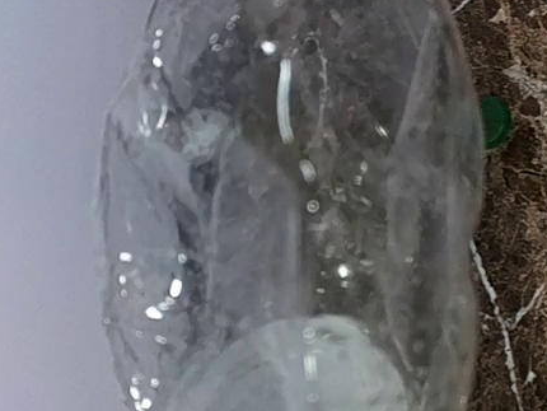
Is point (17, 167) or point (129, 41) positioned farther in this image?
point (129, 41)

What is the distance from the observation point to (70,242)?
636mm

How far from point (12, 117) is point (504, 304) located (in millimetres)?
730

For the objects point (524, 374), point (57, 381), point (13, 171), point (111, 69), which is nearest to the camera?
point (524, 374)

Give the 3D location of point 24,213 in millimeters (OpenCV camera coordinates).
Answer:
(-386, 13, 604)

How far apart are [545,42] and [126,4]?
82.5 centimetres

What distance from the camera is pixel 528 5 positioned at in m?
0.273

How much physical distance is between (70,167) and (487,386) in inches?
26.01

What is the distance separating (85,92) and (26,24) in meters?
0.188

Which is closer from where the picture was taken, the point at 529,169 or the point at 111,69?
the point at 529,169

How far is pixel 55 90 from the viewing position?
0.688 meters

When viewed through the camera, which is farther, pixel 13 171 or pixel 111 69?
pixel 111 69

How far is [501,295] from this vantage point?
0.279 m

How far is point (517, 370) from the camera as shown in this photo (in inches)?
10.19

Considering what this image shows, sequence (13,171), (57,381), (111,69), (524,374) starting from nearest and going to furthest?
(524,374) < (57,381) < (13,171) < (111,69)

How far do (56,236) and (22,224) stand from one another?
2.30 inches

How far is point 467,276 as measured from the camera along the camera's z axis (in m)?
0.301

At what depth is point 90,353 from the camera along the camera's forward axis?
60.2cm

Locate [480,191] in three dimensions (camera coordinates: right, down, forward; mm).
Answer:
(155, -10, 303)

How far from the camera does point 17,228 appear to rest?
59.0cm

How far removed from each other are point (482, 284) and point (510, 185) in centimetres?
7.6

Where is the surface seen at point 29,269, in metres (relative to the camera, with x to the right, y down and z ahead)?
(-0.368, 0.096, 0.585)

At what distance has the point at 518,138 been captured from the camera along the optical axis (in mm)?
281
